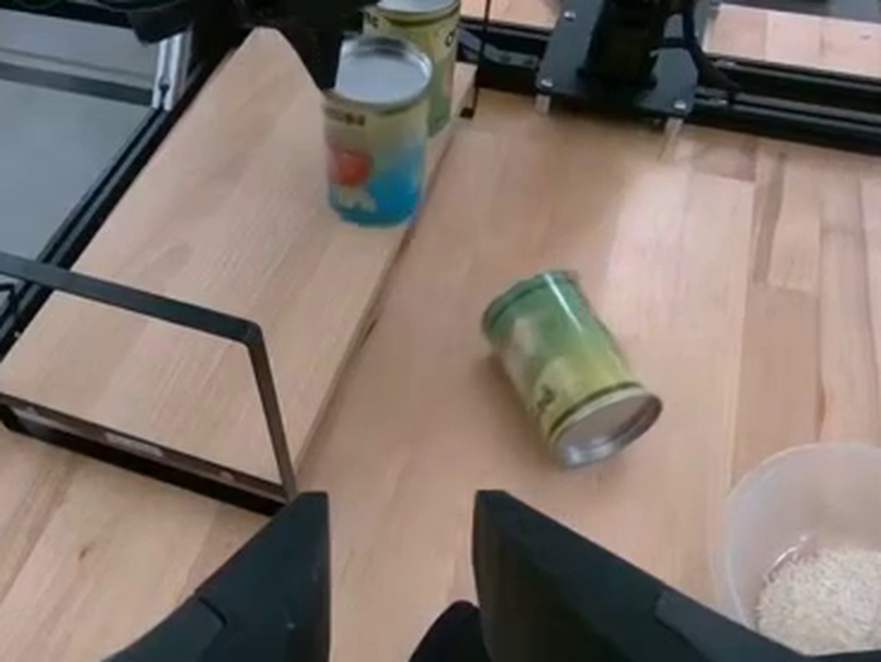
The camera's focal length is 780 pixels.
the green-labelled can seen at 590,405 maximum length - 11.5cm
